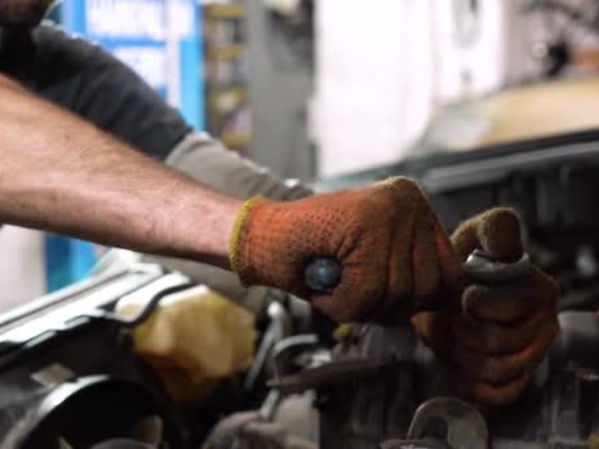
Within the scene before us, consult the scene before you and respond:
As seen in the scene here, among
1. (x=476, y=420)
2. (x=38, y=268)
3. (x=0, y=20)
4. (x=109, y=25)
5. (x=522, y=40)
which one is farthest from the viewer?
(x=522, y=40)

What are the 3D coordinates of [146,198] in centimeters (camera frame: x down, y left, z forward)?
(-2, 14, 78)

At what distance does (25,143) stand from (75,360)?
1.26ft

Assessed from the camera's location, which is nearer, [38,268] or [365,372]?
[365,372]

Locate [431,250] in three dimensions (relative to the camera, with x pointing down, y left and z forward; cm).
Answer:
(2, -11, 74)

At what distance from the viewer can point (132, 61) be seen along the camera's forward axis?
3.17 metres

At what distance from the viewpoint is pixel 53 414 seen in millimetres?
960

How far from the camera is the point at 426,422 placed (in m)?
0.86

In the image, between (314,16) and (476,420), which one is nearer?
(476,420)

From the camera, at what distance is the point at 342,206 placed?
0.71m

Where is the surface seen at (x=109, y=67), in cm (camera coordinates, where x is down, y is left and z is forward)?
(-28, 33, 155)

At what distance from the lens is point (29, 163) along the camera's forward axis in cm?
81

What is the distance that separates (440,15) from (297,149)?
1.48m

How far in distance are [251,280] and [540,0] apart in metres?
3.53

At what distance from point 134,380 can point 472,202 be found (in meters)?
0.93

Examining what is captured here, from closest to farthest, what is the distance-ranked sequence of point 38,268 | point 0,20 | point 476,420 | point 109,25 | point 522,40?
point 476,420 < point 0,20 < point 38,268 < point 109,25 < point 522,40

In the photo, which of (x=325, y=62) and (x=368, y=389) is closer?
(x=368, y=389)

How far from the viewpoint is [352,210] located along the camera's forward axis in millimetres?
705

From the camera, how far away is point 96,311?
1.18m

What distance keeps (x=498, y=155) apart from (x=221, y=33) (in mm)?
3542

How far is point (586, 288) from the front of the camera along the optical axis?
1.76 m

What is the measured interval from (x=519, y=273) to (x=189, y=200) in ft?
1.08

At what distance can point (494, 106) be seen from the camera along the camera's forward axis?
90.0 inches
